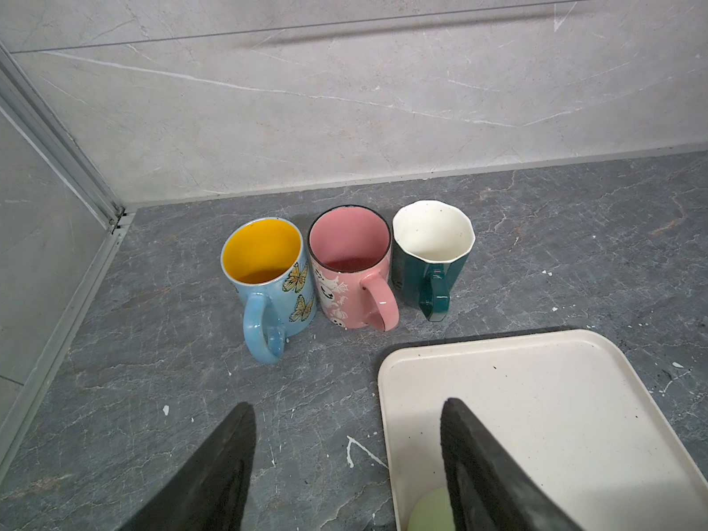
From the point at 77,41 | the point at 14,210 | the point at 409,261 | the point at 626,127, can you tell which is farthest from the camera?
the point at 626,127

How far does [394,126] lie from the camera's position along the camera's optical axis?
494mm

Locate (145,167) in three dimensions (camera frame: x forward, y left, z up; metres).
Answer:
(0.501, 0.361, 0.159)

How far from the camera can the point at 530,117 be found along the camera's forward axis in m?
0.507

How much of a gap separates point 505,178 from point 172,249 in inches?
22.47

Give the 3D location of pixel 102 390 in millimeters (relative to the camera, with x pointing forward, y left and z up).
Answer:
(343, 289, -134)

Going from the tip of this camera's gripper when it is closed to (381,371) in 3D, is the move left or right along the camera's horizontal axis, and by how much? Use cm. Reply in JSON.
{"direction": "right", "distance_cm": 3.3}

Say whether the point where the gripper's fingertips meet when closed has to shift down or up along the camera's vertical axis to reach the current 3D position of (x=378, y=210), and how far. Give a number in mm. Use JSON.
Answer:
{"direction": "up", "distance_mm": 133}

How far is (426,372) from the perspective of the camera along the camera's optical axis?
1.108 ft

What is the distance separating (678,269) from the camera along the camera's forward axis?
1.338 feet

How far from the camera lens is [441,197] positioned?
1.659 ft

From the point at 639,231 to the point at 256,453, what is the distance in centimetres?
58.5

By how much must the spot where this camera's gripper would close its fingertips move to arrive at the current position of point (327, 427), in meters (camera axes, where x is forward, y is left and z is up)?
(0.217, 0.025, -0.109)

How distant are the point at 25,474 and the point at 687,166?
100.7 cm

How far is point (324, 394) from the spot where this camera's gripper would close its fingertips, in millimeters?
252

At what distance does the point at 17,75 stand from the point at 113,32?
0.484 ft

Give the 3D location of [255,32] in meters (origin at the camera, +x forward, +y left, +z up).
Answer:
(0.377, 0.130, 0.287)

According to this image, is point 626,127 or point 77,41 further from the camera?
point 626,127

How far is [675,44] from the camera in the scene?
0.444m

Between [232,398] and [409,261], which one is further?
[232,398]

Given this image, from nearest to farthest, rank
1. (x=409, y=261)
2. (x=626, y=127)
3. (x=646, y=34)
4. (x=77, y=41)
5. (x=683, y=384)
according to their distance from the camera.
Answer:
(x=409, y=261)
(x=683, y=384)
(x=77, y=41)
(x=646, y=34)
(x=626, y=127)

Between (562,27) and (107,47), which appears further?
(562,27)

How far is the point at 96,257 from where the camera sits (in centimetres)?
51.4

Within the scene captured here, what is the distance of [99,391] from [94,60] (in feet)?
1.307

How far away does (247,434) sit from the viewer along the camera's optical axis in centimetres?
9.0

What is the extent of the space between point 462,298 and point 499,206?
0.614ft

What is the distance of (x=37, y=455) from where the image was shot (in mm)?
308
